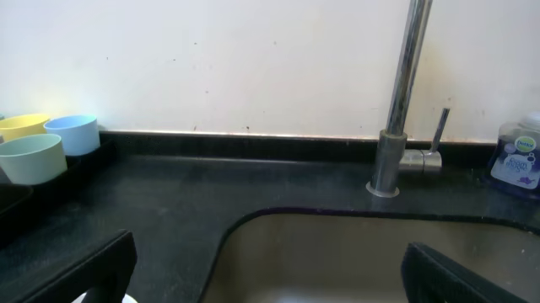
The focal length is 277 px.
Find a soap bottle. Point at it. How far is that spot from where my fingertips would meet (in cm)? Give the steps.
Where the fingertips would meet: pixel (269, 251), depth ≈ 9.7 cm
Soap bottle: pixel (519, 160), depth ≈ 40.5 cm
Ahead = object depth - fingertip depth = 40.5 - 9.7 = 30.8 cm
Right of the fingertips ≈ 37.0 cm
Down from the fingertips ≈ -2.5 cm
Total distance = √(ahead² + right² + down²) = √(30.8² + 37.0² + (-2.5)²) = 48.2 cm
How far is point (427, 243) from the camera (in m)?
0.350
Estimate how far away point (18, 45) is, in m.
0.475
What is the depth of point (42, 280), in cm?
6.6
